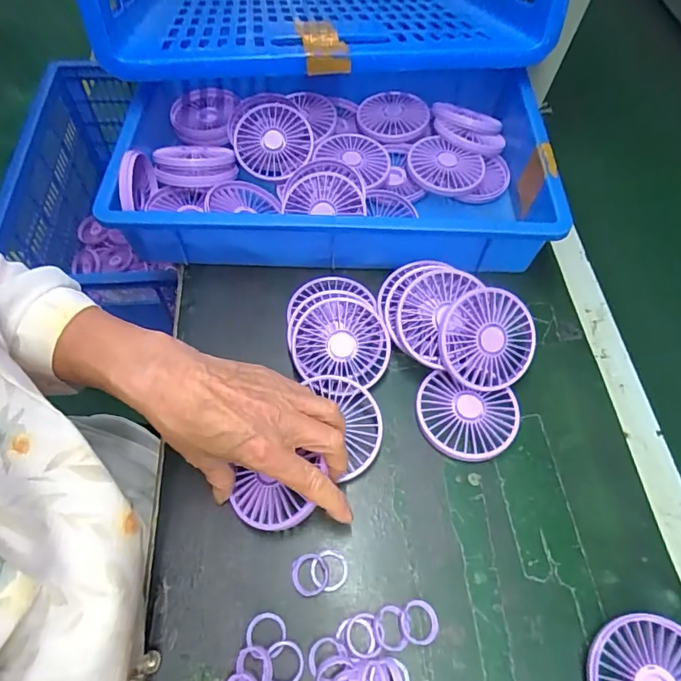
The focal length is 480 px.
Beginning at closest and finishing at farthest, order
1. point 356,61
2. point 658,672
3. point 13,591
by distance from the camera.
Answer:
1. point 13,591
2. point 658,672
3. point 356,61

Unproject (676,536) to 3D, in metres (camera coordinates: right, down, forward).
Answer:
(0.265, 0.155, 0.381)

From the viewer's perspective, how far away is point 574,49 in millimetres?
555

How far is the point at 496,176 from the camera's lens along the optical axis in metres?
0.548

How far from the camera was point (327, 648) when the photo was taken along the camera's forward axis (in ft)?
1.103

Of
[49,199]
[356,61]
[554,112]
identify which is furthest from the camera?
[49,199]

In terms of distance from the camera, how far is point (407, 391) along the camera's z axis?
431mm

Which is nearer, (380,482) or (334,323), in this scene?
(380,482)

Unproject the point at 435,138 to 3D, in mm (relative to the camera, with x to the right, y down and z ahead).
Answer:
(109, -233, 554)

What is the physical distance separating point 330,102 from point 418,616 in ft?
1.807

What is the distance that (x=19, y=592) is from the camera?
0.209 metres

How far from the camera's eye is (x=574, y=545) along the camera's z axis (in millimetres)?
376

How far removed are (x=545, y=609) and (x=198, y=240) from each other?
16.72 inches

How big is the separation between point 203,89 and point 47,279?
377mm

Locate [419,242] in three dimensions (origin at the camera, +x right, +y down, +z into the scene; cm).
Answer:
(7.6, -9.4, 46.1)

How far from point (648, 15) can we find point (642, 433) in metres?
0.504

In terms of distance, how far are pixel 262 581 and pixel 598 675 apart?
238mm

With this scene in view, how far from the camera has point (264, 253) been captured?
48.3 cm

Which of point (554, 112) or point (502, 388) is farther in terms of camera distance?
point (554, 112)

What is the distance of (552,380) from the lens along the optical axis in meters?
0.449

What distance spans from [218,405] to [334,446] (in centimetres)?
8.5

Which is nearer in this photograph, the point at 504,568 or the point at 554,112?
the point at 504,568

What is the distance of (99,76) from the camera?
1134mm
